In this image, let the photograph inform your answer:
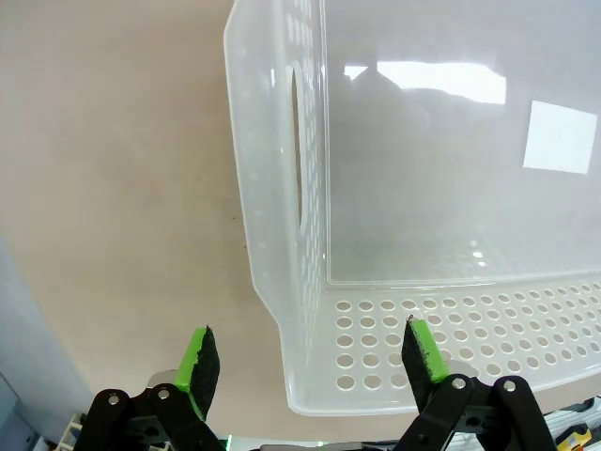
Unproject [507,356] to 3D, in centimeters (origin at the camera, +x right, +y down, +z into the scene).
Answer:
(10.1, 6.1, 13.6)

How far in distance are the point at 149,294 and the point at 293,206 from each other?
15.2cm

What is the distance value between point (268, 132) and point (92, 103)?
0.425 ft

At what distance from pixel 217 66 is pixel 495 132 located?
0.133m

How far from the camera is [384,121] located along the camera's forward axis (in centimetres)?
14.3

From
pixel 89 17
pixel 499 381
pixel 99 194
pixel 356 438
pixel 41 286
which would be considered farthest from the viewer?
pixel 356 438

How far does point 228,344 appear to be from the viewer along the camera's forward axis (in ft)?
0.710

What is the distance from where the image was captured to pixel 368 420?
0.253m

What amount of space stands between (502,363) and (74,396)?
9.252ft

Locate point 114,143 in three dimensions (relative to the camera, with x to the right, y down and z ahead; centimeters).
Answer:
(-9.8, -4.6, 15.7)

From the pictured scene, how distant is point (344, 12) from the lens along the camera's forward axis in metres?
0.121

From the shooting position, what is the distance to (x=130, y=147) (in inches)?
6.20

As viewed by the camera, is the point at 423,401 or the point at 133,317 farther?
the point at 133,317

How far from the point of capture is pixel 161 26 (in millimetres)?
128

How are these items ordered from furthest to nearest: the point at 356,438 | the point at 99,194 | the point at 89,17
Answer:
the point at 356,438 → the point at 99,194 → the point at 89,17

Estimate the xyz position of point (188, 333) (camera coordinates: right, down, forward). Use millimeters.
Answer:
(-76, 69, 215)

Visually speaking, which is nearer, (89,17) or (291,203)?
(291,203)

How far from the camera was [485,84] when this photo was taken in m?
0.129

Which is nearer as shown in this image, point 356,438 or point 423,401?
point 423,401

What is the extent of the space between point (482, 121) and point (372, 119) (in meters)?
0.053

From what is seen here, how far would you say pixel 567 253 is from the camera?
166 mm

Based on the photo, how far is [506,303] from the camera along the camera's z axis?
0.166 meters
